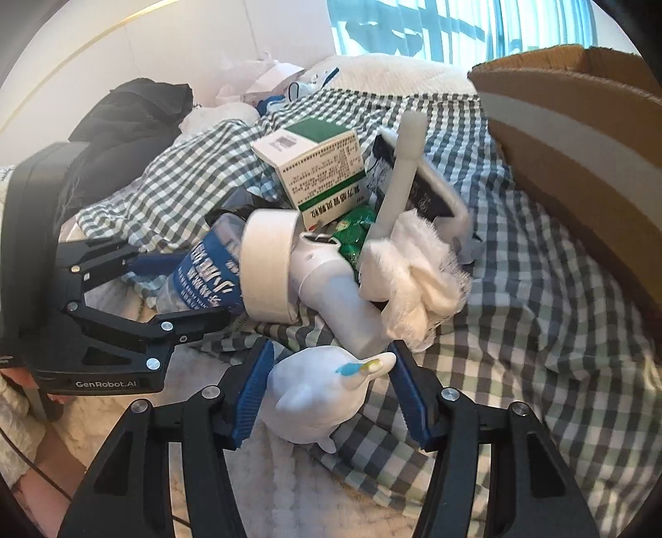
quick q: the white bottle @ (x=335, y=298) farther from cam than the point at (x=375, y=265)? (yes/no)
Yes.

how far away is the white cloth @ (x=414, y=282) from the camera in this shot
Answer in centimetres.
Approx. 11.7 cm.

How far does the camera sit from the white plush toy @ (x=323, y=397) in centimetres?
Approx. 8.9 cm.

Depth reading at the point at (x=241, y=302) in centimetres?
Approx. 15.6 cm.

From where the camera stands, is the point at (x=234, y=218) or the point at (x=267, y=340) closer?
The point at (x=267, y=340).

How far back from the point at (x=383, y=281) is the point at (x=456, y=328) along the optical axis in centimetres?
Approx. 3.6 cm.

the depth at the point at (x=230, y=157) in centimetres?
Approx. 27.1 cm.

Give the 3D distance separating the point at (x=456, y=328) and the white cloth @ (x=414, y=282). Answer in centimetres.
Approx. 5.8 cm.

